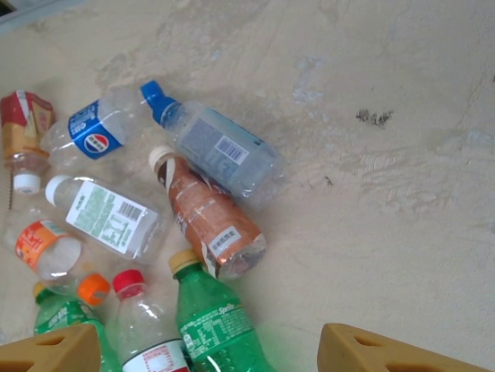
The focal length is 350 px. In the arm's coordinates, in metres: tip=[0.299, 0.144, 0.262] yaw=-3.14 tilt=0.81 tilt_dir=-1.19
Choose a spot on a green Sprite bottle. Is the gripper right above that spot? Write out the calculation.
Green Sprite bottle: at (221, 345)
Going straight down, the gripper lands at: (311, 320)
Offset right in the image ≈ -0.065 m
Offset up in the image ≈ -0.019 m
Image right, in the arm's axes = (cos(yaw), sin(yaw)) = (cos(-3.14), sin(-3.14)) = (-1.000, -0.002)
Image up, in the arm's axes = (-sin(yaw), cos(yaw)) = (0.002, -1.000)
Move = offset right × image right + offset up × image up = -0.065 × (-1.000, -0.002) + (-0.019) × (0.002, -1.000) = (0.065, 0.019) m
New position = tip + move = (0.299, 0.144) + (0.065, 0.019) = (0.364, 0.163) m
Distance to move = √(0.065² + 0.019²) = 0.068 m
Lined up (within 0.02 m)? 0.068 ≥ 0.02, so no
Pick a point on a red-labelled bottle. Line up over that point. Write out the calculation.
Red-labelled bottle: at (160, 367)
Going straight down, the gripper lands at: (311, 320)
Offset right in the image ≈ -0.119 m
Offset up in the image ≈ -0.039 m
Image right, in the arm's axes = (cos(yaw), sin(yaw)) = (cos(-3.14), sin(-3.14)) = (-1.000, -0.002)
Image up, in the arm's axes = (-sin(yaw), cos(yaw)) = (0.002, -1.000)
Move = offset right × image right + offset up × image up = -0.119 × (-1.000, -0.002) + (-0.039) × (0.002, -1.000) = (0.119, 0.039) m
New position = tip + move = (0.299, 0.144) + (0.119, 0.039) = (0.418, 0.183) m
Distance to move = √(0.119² + 0.039²) = 0.125 m
Lined up before the move (within 0.02 m)? 0.125 ≥ 0.02, so no
